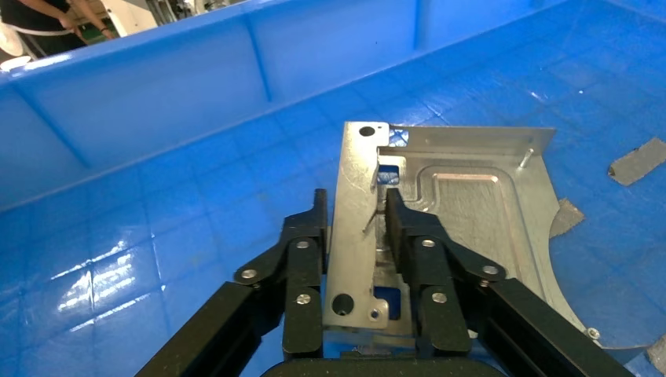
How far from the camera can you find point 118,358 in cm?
18.6
